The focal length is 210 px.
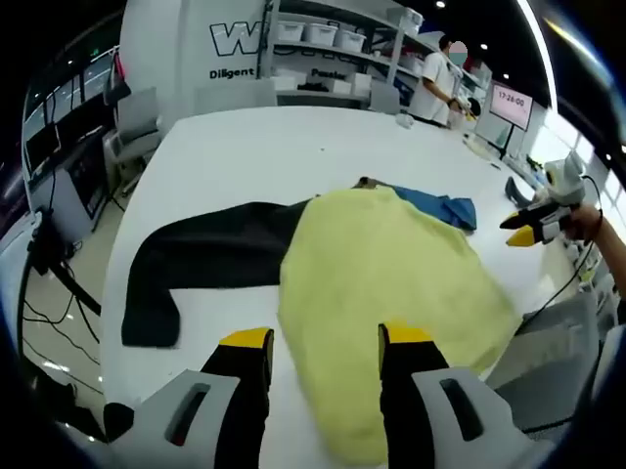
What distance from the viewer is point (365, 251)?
0.935 ft

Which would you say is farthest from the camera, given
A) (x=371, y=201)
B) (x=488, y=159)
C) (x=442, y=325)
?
(x=488, y=159)

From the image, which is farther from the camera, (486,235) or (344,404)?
(486,235)

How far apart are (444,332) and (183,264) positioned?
13.61 inches

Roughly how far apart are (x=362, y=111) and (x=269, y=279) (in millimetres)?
1175

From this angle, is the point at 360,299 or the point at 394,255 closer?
the point at 360,299

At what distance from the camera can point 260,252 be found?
26.0 centimetres

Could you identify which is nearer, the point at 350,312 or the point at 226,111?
the point at 350,312

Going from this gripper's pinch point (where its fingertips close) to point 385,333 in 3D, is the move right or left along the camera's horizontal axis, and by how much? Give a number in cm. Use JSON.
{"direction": "right", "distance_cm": 3.7}

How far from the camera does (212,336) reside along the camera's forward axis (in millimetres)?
180

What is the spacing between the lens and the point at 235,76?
1776mm

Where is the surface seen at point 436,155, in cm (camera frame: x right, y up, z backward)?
(48.4, 31.9, -69.8)

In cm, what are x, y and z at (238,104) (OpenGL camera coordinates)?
(-41.7, 68.8, -87.9)

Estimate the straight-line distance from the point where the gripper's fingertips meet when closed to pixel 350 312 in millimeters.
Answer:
108

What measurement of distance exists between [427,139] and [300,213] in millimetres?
959

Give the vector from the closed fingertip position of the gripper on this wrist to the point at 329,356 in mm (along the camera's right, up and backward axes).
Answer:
(14, -71, -58)

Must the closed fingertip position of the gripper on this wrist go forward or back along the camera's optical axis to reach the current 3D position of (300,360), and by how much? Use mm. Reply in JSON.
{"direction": "forward", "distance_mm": 52}

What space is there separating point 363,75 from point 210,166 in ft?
7.970

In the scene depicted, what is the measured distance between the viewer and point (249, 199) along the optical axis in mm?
340

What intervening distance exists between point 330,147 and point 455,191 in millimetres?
384

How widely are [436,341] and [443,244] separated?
0.600ft

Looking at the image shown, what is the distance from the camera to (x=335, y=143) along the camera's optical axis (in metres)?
0.577

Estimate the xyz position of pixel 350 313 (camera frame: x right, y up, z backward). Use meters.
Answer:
(0.037, -0.088, -0.218)

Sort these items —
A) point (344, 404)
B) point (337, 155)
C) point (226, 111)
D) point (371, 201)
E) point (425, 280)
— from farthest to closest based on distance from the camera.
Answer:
point (226, 111) > point (337, 155) > point (371, 201) > point (425, 280) > point (344, 404)

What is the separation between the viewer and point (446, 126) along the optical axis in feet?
5.229

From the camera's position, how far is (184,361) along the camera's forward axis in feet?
0.499

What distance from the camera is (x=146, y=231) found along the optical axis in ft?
0.848
